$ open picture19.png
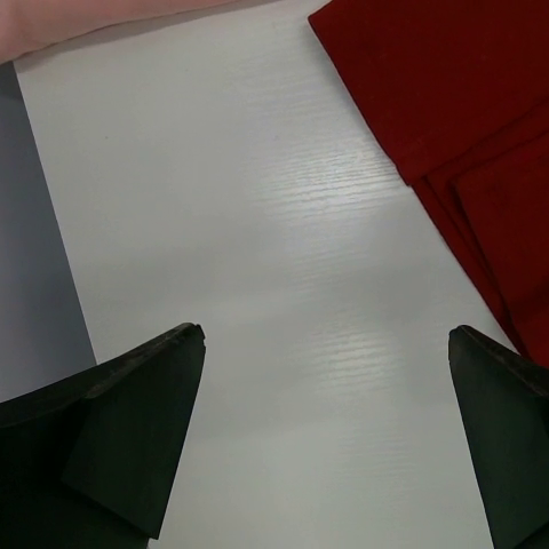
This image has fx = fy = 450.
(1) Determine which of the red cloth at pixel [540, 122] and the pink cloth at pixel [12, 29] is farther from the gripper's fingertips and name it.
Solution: pink cloth
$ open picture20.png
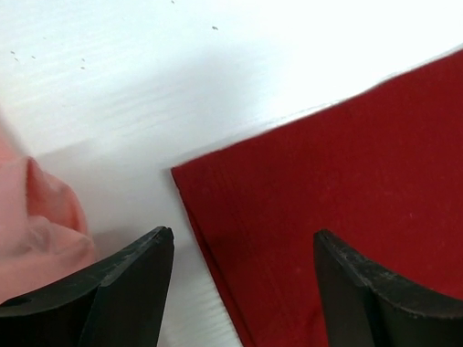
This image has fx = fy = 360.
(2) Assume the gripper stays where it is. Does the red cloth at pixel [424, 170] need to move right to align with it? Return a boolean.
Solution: false
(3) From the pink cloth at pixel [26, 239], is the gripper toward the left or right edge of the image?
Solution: right
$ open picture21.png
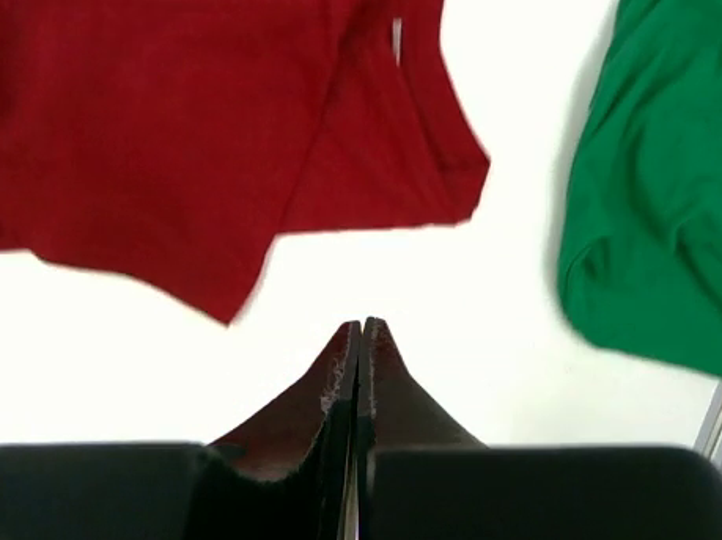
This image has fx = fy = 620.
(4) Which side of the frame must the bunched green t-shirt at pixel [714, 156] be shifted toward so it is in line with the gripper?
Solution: left
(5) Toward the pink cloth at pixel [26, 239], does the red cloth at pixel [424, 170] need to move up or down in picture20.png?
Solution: down
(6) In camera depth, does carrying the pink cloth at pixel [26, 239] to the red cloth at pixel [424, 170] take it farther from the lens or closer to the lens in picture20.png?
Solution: farther
